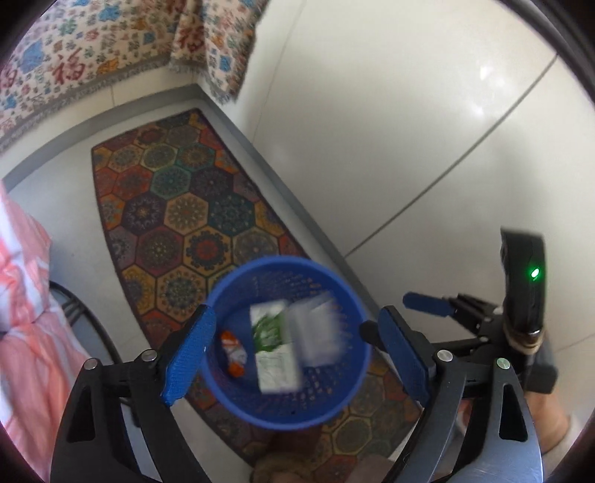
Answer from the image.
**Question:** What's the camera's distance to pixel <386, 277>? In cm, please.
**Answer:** 45 centimeters from the camera.

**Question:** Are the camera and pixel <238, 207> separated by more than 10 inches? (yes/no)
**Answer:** Yes

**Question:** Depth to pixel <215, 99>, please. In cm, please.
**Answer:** 62 centimeters from the camera.

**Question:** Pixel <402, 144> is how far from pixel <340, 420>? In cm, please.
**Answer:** I get 61 centimeters.

